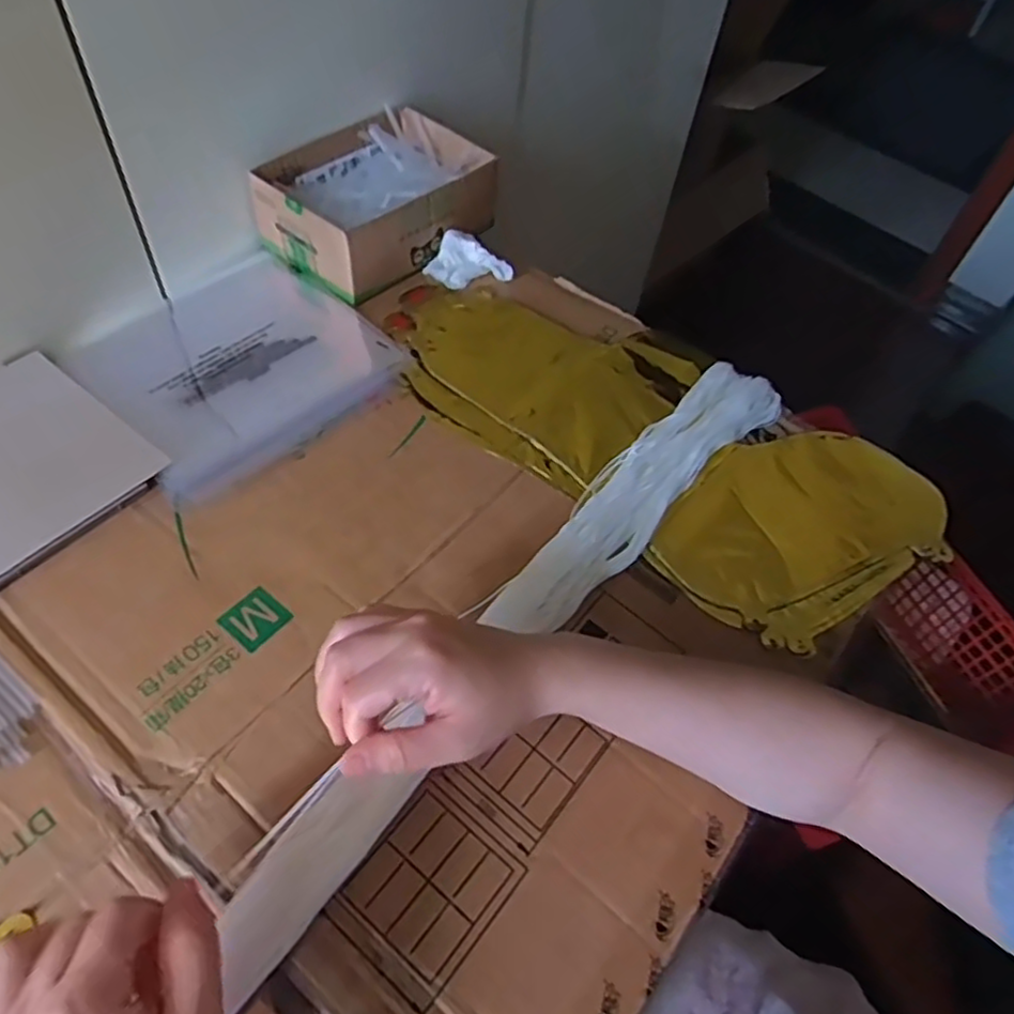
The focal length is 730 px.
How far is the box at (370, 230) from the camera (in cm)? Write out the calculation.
Edges: (272, 252), (483, 148)
True span ≈ 21.0 cm
Span in pixels = √((483 - 272)² + (252 - 148)²) = 235 px
Depth = focal length × true span / span in pixels = 730 × 21.0 / 235 = 65.2 cm
